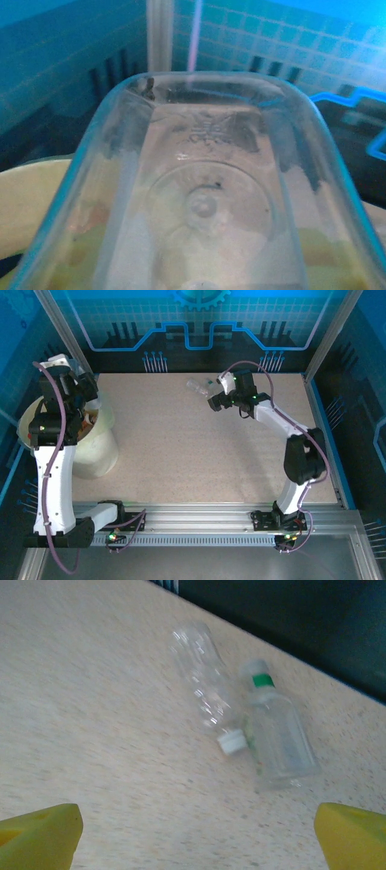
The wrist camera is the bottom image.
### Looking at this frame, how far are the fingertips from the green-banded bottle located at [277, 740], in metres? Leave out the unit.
0.180

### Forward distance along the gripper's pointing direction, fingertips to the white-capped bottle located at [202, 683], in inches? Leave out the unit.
7.7

